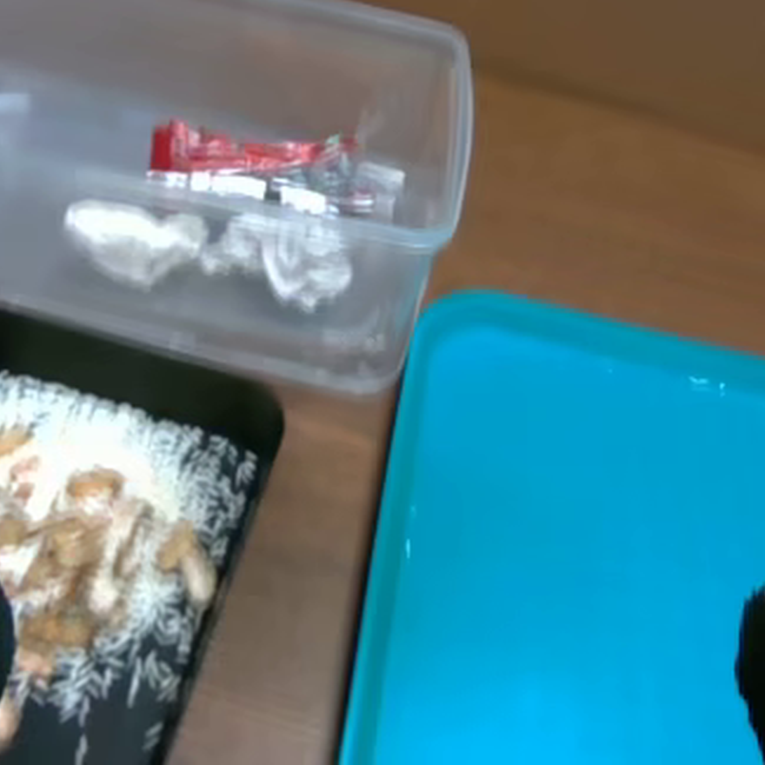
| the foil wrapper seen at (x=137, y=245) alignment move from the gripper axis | 0.12 m to the left / 0.05 m down |
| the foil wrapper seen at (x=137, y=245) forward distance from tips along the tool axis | 0.29 m |
